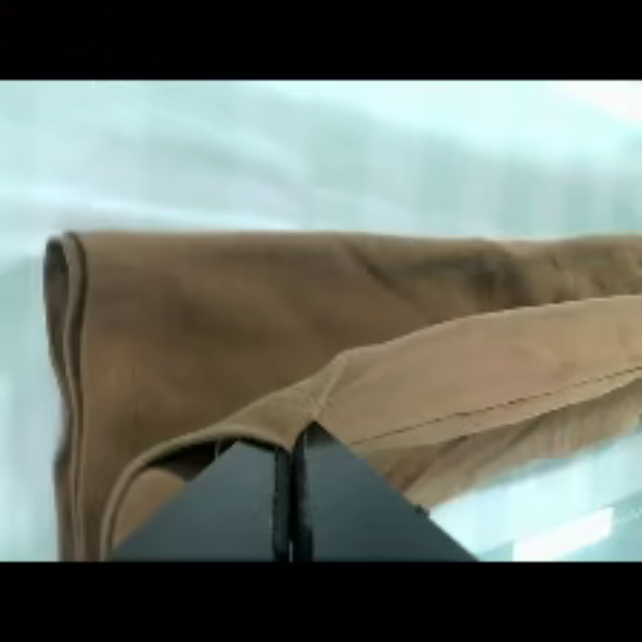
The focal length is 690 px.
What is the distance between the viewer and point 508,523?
437 millimetres

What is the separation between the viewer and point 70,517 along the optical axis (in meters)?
0.237

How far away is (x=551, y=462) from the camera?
0.465m

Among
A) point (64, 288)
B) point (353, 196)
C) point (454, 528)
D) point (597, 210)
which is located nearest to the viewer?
point (64, 288)

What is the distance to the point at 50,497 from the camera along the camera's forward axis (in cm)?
23.3

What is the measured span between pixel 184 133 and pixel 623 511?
47.8cm

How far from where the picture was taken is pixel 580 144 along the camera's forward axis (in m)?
0.463

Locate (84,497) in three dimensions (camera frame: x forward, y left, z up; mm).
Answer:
(234, 73, -56)

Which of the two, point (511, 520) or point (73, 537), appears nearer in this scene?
point (73, 537)

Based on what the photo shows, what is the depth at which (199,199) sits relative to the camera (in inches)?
10.42

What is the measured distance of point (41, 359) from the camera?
22.7cm

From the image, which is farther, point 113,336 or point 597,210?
point 597,210

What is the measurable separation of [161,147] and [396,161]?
13.3 centimetres

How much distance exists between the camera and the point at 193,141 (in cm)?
26.1

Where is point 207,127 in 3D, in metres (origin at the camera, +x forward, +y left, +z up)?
(0.265, 0.035, 0.079)

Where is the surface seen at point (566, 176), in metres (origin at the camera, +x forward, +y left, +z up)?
(0.454, -0.176, 0.103)

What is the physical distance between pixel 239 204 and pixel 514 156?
0.209 meters

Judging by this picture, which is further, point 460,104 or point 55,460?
point 460,104

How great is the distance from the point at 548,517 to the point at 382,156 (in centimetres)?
28.6

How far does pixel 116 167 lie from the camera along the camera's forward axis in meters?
0.241

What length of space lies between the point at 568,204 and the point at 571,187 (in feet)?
0.039

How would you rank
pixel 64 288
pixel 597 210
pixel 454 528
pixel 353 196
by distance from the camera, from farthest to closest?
pixel 597 210 > pixel 454 528 > pixel 353 196 > pixel 64 288

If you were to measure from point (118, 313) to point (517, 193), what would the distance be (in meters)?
0.272
